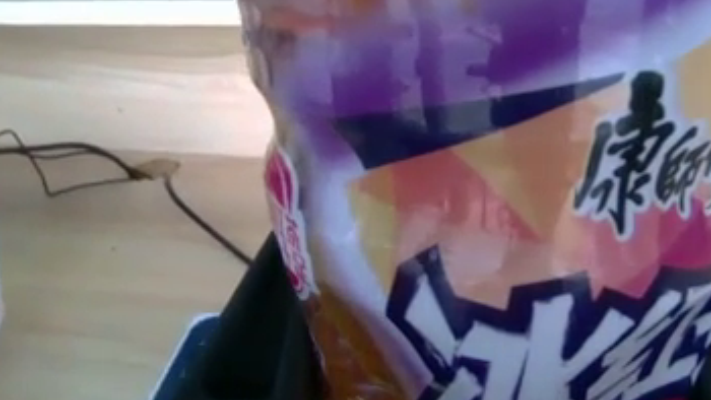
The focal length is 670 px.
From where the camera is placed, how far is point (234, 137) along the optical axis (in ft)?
1.827

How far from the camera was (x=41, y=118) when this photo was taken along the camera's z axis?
2.020ft

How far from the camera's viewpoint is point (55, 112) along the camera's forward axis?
0.608 metres

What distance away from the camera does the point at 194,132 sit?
56.9 centimetres

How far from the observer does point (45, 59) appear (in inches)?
22.84

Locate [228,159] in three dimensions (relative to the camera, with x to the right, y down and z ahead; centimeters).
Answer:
(-10.1, -3.2, 55.7)

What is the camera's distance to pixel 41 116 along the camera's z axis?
614 millimetres

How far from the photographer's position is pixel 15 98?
24.13 inches

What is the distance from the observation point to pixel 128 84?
56.5 centimetres

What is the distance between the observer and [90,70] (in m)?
0.570
